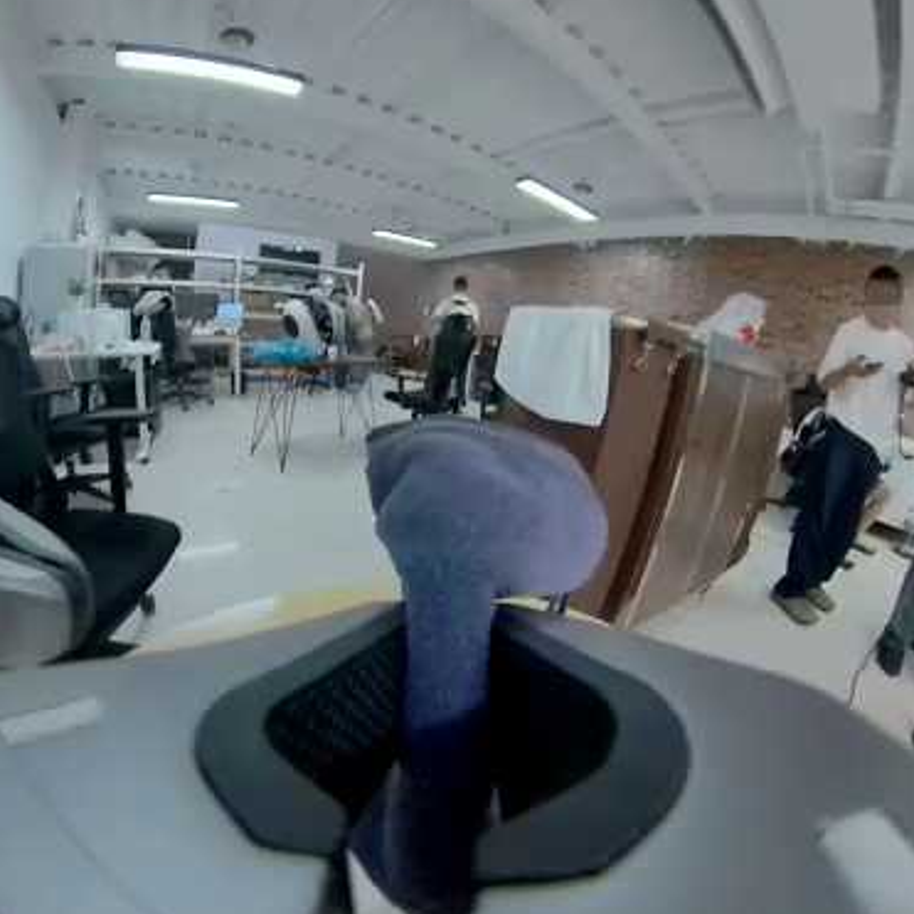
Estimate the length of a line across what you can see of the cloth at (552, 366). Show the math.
Physical span ~ 23.9 cm
Edges: (551, 416), (555, 308)
Span in the image = sqrt((555 - 551)**2 + (416 - 308)**2) = 108 px
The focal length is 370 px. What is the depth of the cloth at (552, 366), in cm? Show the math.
Distance = focal length * physical span / span in the image = 370 * 23.9 / 108 = 81.9 cm
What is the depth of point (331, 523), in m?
1.82
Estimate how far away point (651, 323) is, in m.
0.66
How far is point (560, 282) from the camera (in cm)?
478.1
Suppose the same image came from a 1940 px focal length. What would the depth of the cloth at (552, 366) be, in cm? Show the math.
Distance = focal length * physical span / span in the image = 1940 * 23.9 / 108 = 429.3 cm
